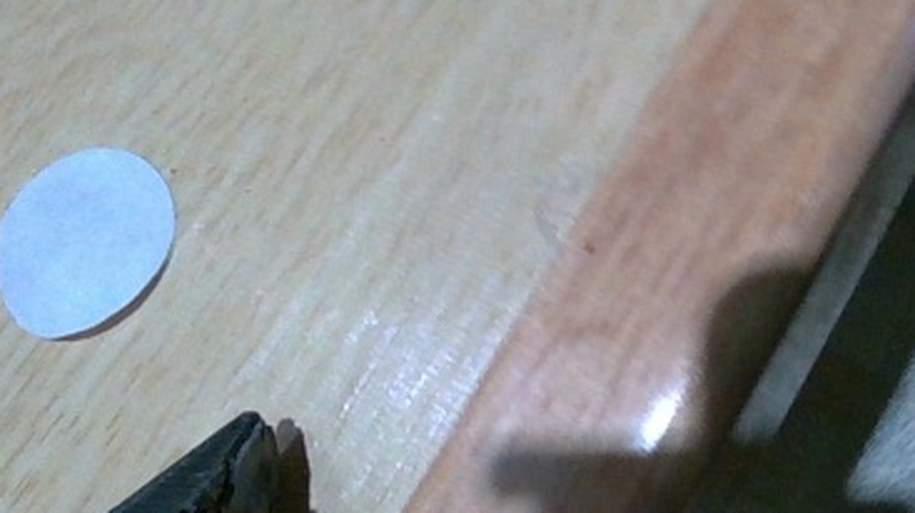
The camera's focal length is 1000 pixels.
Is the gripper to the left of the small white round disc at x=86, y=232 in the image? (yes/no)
no

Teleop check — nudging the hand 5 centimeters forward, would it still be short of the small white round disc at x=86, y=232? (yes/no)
no

